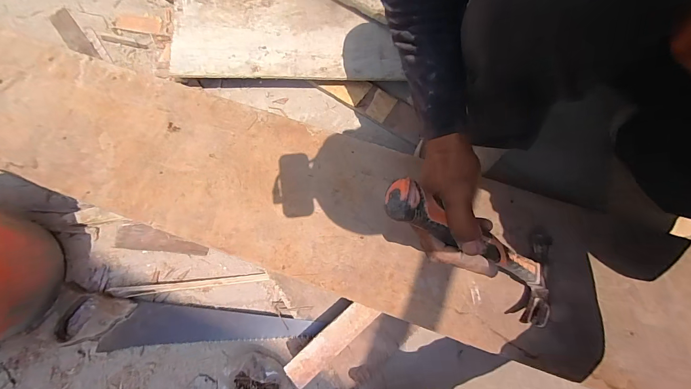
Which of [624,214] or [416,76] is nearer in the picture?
[416,76]

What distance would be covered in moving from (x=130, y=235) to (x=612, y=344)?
76.4 cm

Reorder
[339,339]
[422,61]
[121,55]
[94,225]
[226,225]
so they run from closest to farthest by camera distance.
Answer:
[422,61], [339,339], [226,225], [94,225], [121,55]

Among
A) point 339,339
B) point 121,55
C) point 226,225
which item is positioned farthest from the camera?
point 121,55

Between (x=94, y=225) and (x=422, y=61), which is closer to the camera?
(x=422, y=61)

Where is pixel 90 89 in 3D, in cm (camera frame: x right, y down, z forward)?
(-46.2, -18.9, 57.2)

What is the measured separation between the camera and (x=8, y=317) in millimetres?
437

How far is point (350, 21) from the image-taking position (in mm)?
589

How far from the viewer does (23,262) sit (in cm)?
44.3

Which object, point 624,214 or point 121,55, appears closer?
point 624,214

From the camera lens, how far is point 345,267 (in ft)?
1.530

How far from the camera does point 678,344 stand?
438 mm

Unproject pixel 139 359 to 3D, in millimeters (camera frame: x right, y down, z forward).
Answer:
(-322, 257, 494)

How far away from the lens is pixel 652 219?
1.623ft

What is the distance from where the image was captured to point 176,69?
550 mm

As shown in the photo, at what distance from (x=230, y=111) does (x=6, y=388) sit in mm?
551

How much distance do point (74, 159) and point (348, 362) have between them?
55.8cm

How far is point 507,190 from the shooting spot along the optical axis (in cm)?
50.5

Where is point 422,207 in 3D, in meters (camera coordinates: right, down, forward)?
(0.066, 0.011, 0.273)

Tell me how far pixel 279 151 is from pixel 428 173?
296 mm

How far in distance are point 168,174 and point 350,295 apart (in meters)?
0.351

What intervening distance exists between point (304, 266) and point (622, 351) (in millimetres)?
459

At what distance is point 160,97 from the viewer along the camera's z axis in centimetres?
56.4
